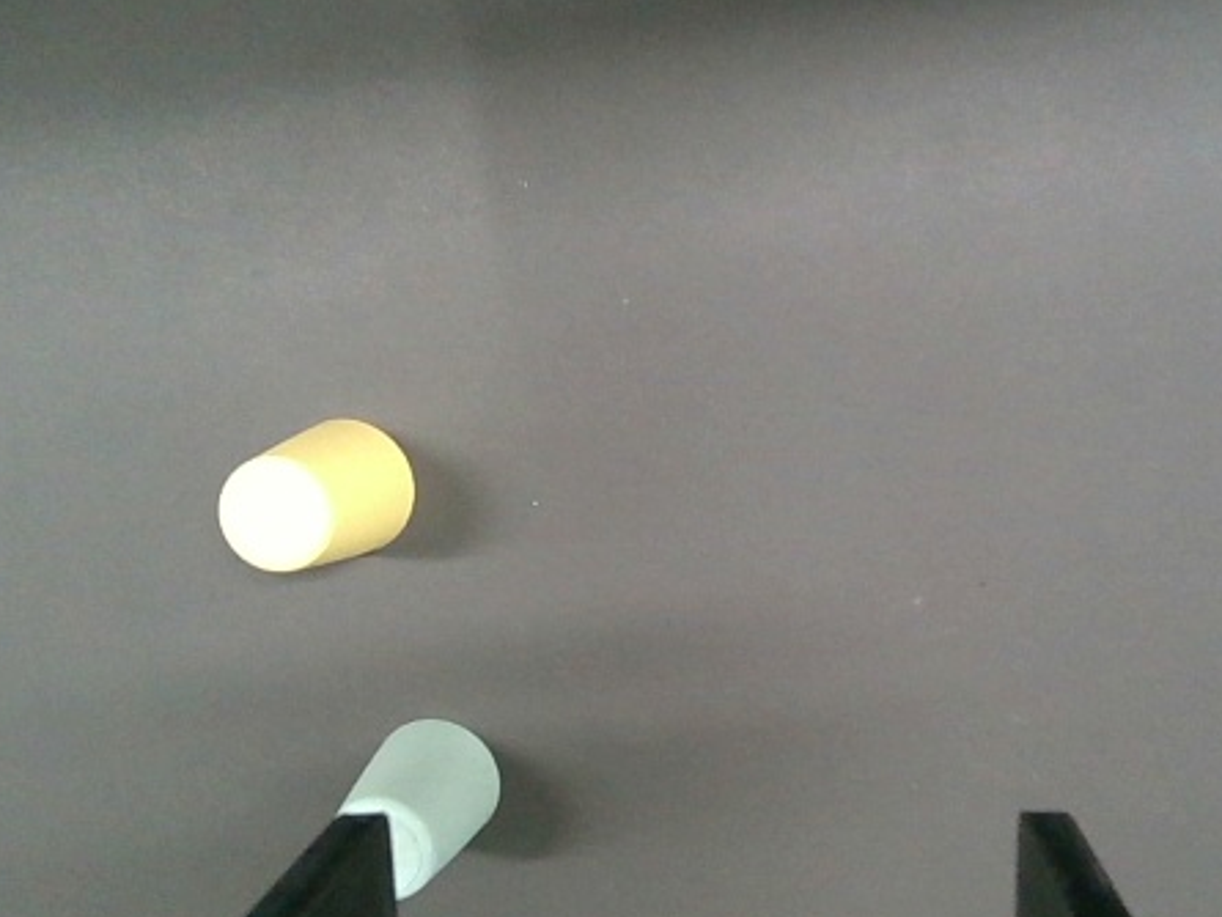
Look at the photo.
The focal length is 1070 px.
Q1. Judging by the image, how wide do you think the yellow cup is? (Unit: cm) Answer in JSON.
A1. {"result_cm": 6.5}

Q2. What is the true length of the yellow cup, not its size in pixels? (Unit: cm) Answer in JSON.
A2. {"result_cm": 9.9}

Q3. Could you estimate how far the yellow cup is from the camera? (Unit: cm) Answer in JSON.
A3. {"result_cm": 51.4}

